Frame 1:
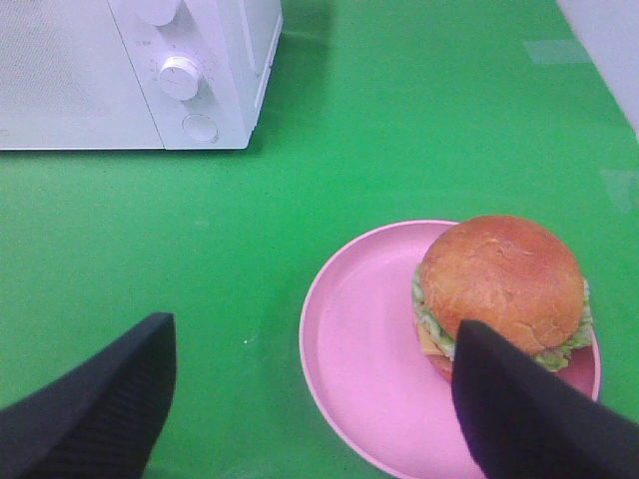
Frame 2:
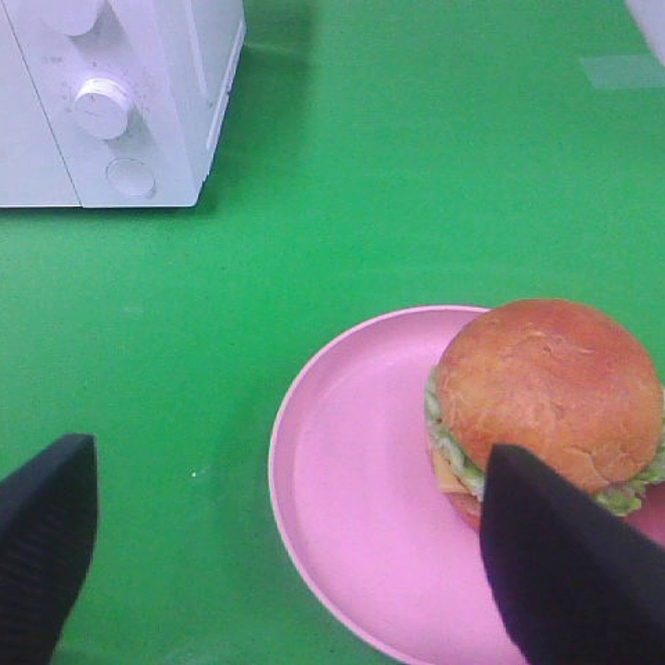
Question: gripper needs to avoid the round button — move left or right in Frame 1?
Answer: right

